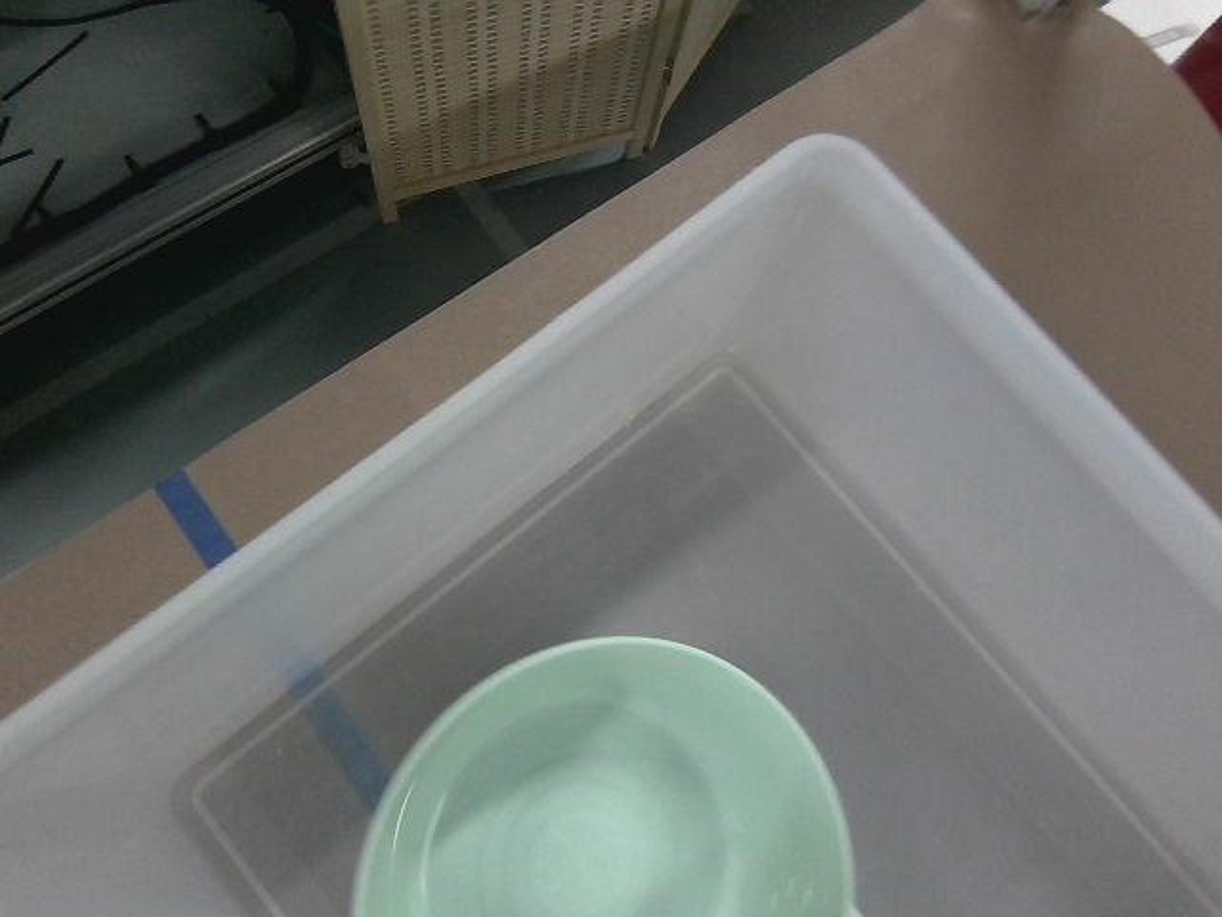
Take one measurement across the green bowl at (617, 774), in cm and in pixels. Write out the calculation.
Real span ≈ 11.4 cm
Opposite edges: (394, 777), (827, 777)
Span in pixels = 827 - 394 = 433 px
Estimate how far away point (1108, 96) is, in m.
0.36
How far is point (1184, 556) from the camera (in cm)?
20.8
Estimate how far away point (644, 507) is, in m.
0.29
